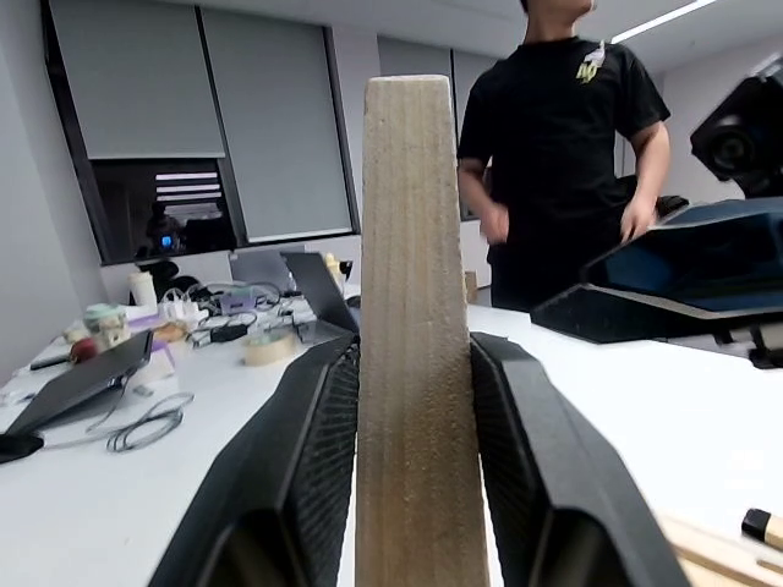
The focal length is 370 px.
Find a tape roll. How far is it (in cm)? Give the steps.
Location: (270, 347)
Endpoints: (245, 349), (295, 349)
Apparent size = 295 − 245 = 50 px
True size ≈ 10.7 cm
Depth = focal length × true size / apparent size = 370 × 10.7 / 50 = 79.2 cm
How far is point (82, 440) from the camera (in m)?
0.563
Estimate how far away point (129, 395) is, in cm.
72.2
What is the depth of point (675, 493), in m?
0.340
